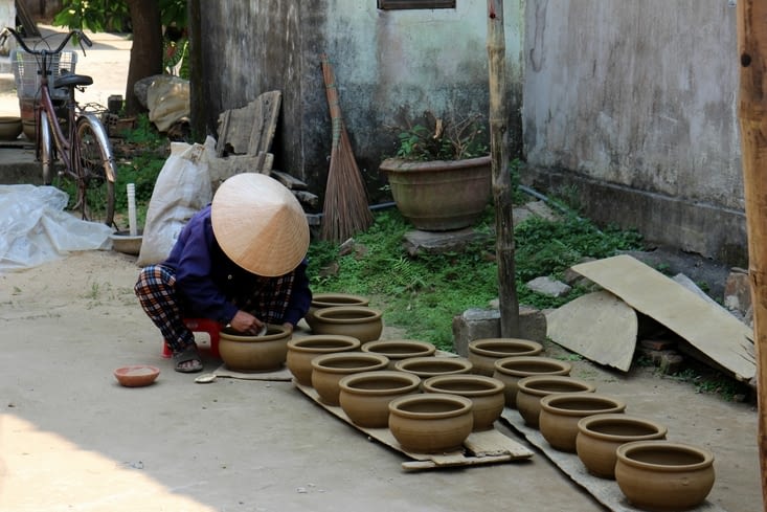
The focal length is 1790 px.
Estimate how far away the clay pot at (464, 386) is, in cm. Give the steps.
Endpoints: (422, 387), (504, 387)
Real span ≈ 36.4 cm
Span in pixels = 504 - 422 = 82 px
Distance = focal length · real span / span in pixels = 1790 · 36.4 / 82 = 794.6 cm
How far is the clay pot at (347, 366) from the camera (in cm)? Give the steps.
Endpoints: (321, 402), (382, 356)
Real span ≈ 36.5 cm
Span in pixels = √((382 - 321)² + (402 - 356)²) = 76 px
Distance = focal length · real span / span in pixels = 1790 · 36.5 / 76 = 859.7 cm
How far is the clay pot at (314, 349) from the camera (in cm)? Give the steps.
Endpoints: (294, 379), (351, 336)
Real span ≈ 35.9 cm
Span in pixels = √((351 - 294)² + (379 - 336)²) = 71 px
Distance = focal length · real span / span in pixels = 1790 · 35.9 / 71 = 905.1 cm
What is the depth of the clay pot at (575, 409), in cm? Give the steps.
Endpoints: (539, 412), (623, 412)
Real span ≈ 35.6 cm
Span in pixels = 623 - 539 = 84 px
Distance = focal length · real span / span in pixels = 1790 · 35.6 / 84 = 758.6 cm
